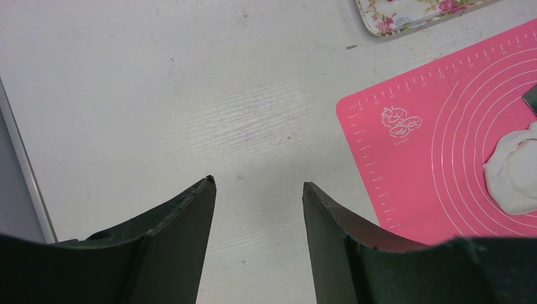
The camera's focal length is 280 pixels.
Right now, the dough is 31.9cm from the gripper tips.
